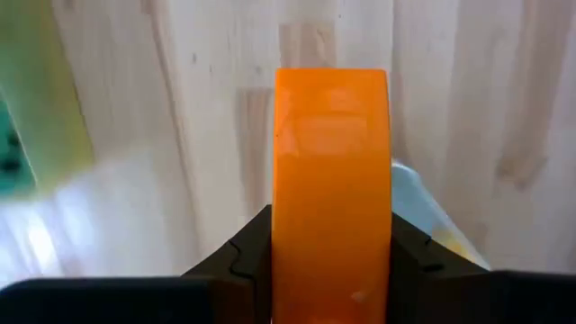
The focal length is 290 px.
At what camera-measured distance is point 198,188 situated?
0.905ft

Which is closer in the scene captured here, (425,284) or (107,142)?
(425,284)

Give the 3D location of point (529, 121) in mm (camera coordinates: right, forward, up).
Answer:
(191, 231, 35)

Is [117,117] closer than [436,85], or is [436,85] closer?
[436,85]

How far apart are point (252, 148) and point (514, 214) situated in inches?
9.45

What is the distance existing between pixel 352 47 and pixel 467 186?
0.511 ft

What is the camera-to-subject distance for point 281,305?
0.07 metres

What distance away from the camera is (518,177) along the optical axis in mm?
245

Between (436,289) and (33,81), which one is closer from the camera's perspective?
(436,289)

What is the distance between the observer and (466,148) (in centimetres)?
24.2

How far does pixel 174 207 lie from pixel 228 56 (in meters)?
0.15

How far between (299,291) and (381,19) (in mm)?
213

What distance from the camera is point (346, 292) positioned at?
7.3 centimetres

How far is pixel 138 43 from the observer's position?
239 mm

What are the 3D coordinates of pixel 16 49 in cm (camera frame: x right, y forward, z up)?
(-19.3, 20.4, 8.1)

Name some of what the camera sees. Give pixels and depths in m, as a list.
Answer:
- orange block (332, 171): 0.070 m

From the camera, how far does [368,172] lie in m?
0.07

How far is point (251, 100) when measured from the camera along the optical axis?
246mm
